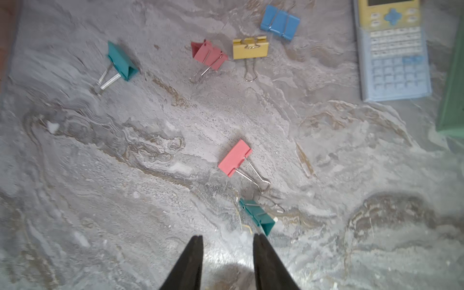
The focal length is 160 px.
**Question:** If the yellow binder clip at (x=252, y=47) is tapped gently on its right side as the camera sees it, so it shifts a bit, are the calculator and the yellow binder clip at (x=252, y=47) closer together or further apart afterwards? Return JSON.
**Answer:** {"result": "further apart"}

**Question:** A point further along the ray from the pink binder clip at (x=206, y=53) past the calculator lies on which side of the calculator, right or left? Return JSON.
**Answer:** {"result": "right"}

